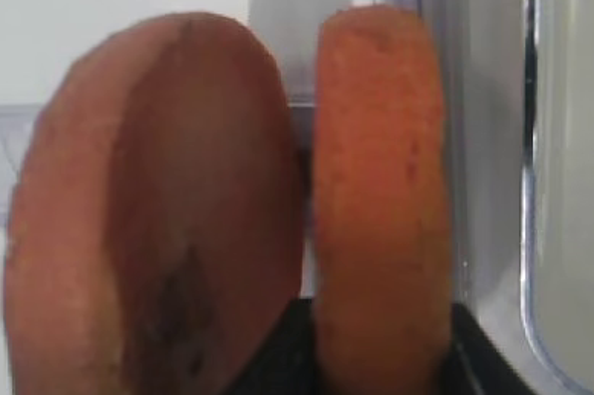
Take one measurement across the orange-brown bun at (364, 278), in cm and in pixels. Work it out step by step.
Real size ≈ 1.7 cm
Edges: (317, 279), (450, 277)
Size in pixels = √((450 - 317)² + (279 - 277)²) = 133 px
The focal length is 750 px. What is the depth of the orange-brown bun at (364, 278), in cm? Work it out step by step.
Distance = focal length × real size / size in pixels = 750 × 1.7 / 133 = 9.6 cm
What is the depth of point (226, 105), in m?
0.135
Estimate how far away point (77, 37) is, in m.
0.189
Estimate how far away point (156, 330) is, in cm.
10.6
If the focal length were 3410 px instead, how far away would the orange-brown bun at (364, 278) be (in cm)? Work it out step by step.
Distance = focal length × real size / size in pixels = 3410 × 1.7 / 133 = 43.6 cm
